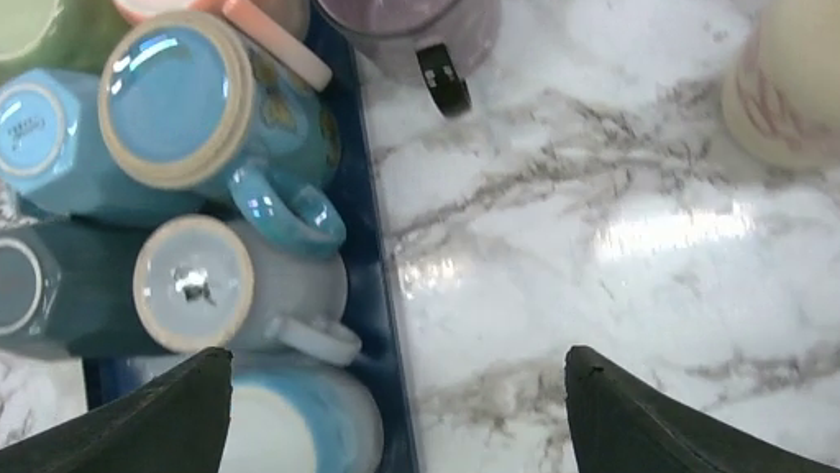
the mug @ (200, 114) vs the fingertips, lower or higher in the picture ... higher
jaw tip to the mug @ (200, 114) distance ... 19.3cm
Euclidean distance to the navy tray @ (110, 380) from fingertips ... 34.7cm
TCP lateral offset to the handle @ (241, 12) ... 8.5cm left
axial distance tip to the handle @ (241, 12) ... 23.5cm
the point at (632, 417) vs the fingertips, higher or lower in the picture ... lower
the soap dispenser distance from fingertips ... 19.7cm
